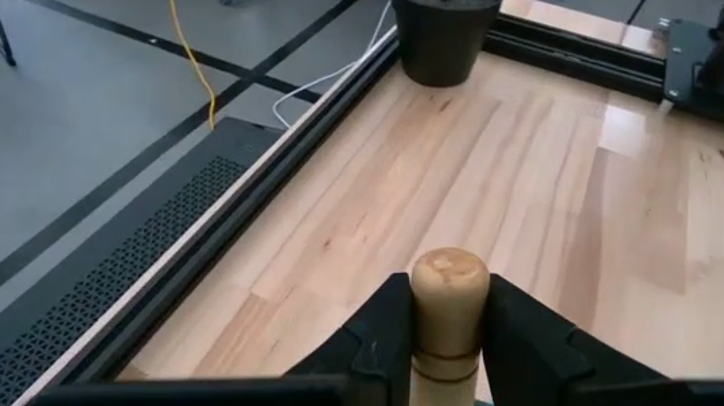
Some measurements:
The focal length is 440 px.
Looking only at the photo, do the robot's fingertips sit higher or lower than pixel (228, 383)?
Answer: higher
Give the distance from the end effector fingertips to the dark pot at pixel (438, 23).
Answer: 38.5 cm
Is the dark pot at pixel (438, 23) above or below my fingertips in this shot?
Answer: above
